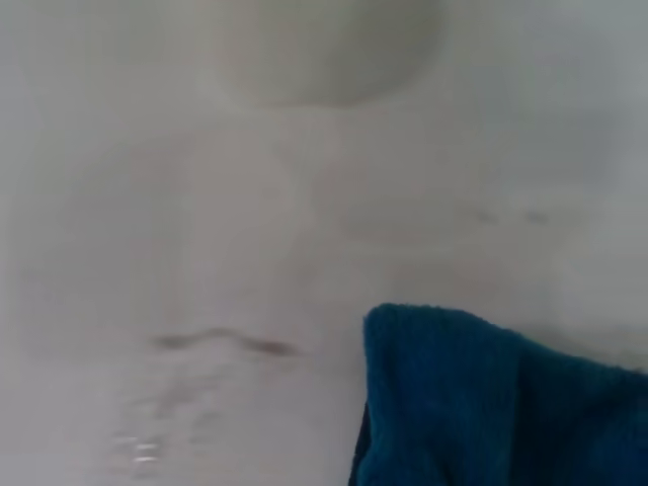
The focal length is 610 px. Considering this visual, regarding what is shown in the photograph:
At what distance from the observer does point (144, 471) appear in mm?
231

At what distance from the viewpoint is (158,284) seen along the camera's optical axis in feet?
0.775

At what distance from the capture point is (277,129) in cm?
24.2

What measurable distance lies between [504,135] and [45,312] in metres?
0.190

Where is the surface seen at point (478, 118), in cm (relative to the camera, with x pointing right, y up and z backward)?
(5.8, 4.9, -24.0)

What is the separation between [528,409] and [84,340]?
0.537 ft

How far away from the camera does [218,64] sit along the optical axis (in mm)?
246

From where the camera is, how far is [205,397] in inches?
9.14

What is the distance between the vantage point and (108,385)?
23.4cm

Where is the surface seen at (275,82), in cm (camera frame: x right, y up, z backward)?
(-2.2, 6.4, -24.4)

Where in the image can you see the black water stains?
[269, 347]

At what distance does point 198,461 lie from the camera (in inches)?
9.07

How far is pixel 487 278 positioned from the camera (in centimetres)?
23.1

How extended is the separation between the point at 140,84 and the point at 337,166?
0.087 metres

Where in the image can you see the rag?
(486, 405)

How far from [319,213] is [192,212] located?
0.050 metres
